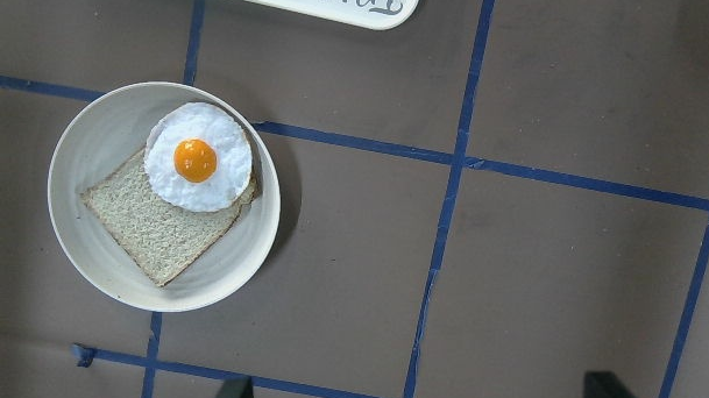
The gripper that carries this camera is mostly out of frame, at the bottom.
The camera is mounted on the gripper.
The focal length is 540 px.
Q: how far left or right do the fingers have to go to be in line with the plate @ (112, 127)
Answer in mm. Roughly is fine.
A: 242 millimeters to the left
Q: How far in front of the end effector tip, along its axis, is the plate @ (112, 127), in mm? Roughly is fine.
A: 322 millimeters
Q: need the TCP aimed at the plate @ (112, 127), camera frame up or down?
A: Up
